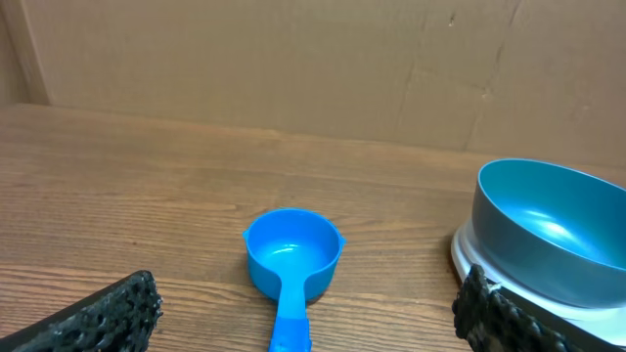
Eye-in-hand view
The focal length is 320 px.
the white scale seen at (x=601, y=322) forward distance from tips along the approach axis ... 114 mm.
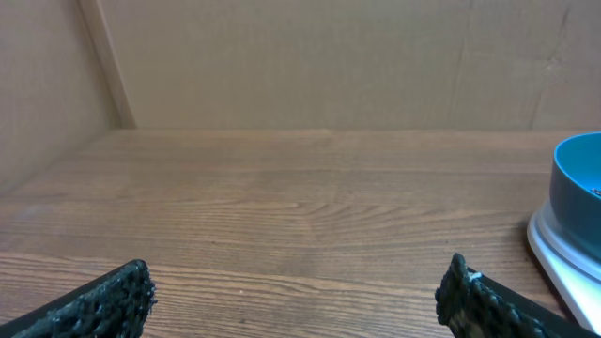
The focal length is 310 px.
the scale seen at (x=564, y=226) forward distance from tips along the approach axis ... 144 mm.
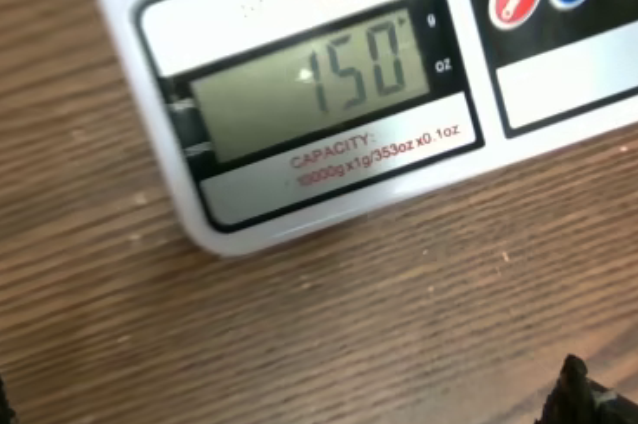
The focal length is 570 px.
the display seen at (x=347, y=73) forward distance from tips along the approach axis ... 58 mm.
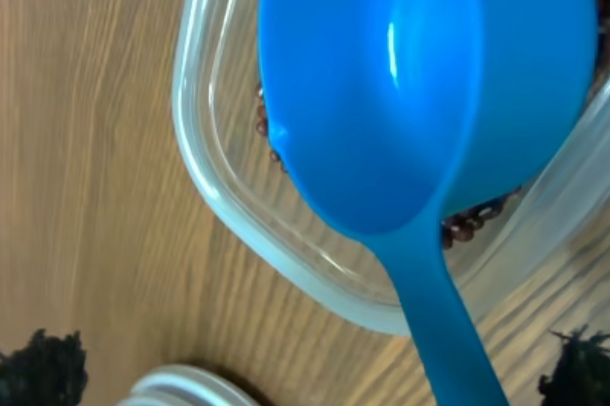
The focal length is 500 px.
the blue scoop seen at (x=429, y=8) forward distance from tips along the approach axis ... 87 mm.
